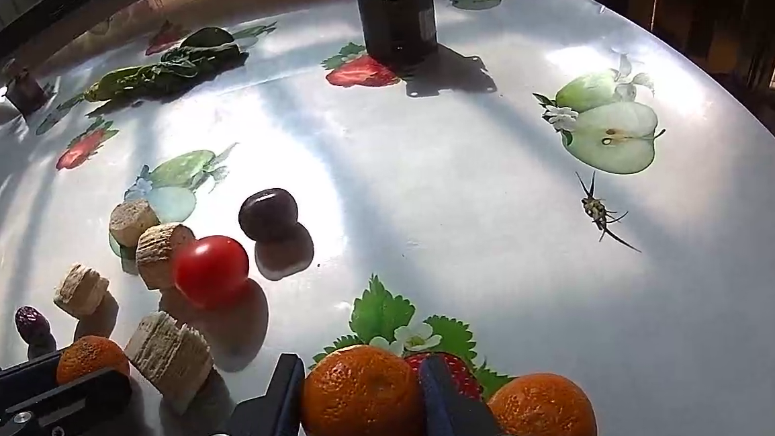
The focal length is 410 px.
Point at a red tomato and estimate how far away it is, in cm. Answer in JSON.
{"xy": [213, 265], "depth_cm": 14.8}
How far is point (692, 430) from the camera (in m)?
0.09
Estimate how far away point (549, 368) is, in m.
0.12
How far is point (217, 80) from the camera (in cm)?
32.1
